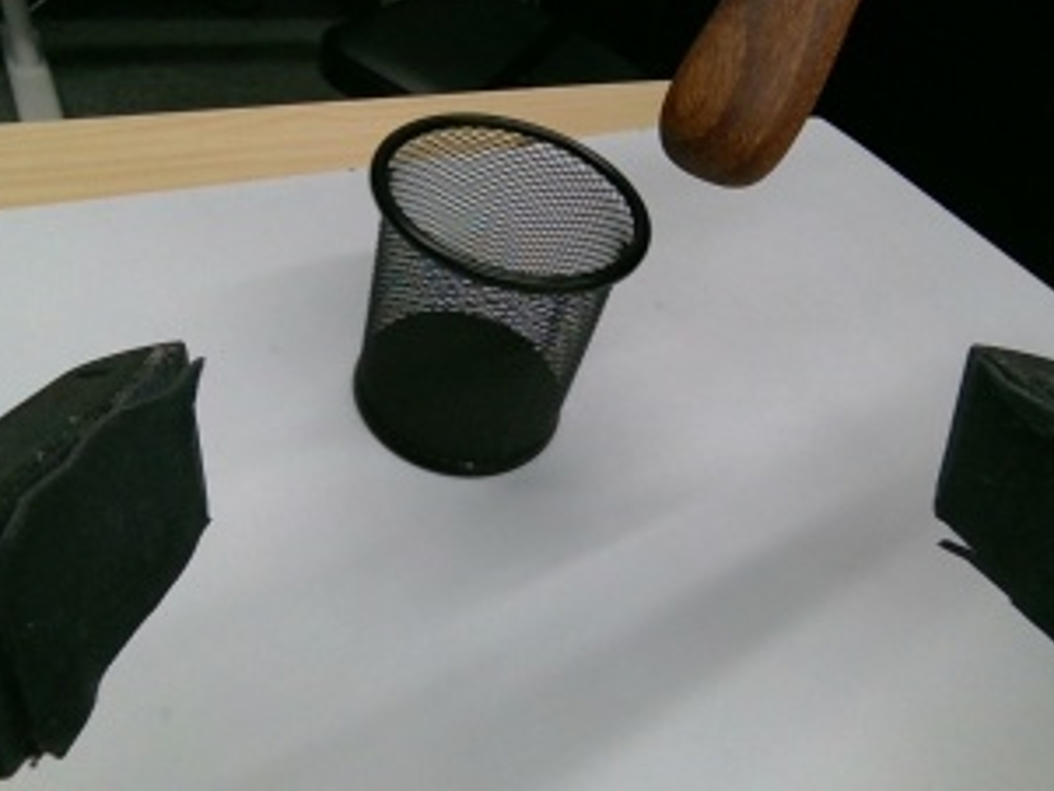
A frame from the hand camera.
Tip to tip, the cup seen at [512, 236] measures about 0.127 meters.
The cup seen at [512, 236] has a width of 0.075 meters.
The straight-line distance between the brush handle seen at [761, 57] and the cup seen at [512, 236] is 0.151 meters.
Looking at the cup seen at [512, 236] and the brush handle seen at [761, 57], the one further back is the cup.
